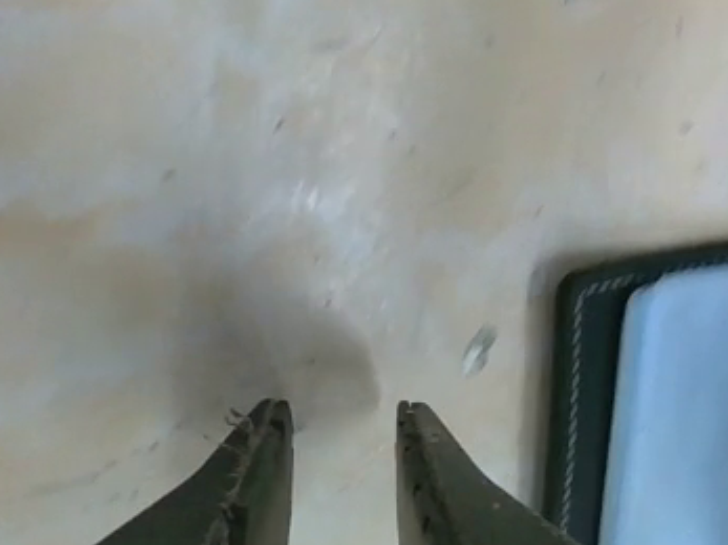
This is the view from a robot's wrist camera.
depth from camera for the surface at 206,61
a: 26 cm
b: 7 cm
c: 13 cm
d: 53 cm
Answer:
c: 13 cm
29 cm: is the surface at 74,200 farther than that from the camera?
a: No
b: Yes
Answer:
a: No
What's the depth of the surface at 468,424 in this frame?
a: 59 cm
b: 110 cm
c: 17 cm
d: 32 cm
Answer:
c: 17 cm
Could you check which is nearer to the camera, the surface at 290,342 or the surface at 515,432?
a: the surface at 515,432
b: the surface at 290,342
Answer:
b: the surface at 290,342
What's the extra depth of the surface at 483,344 beyond the surface at 250,49?
a: 5 cm
b: 3 cm
Answer:
b: 3 cm
Roughly how far is the surface at 250,49 from the surface at 515,432 in the actual scene?
a: 14 cm
b: 6 cm
c: 9 cm
d: 4 cm
Answer:
c: 9 cm
